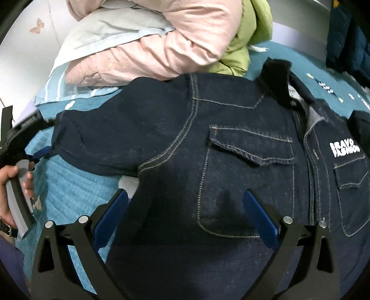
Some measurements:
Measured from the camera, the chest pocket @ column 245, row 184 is 146 millimeters away.
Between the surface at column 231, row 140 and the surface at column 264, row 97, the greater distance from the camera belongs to the surface at column 264, row 97.
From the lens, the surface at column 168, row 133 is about 186 millimeters away.
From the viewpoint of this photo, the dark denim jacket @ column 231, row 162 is 159 millimeters away.
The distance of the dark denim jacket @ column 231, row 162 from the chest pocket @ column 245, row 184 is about 31 millimeters.
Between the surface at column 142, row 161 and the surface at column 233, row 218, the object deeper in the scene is the surface at column 142, row 161.
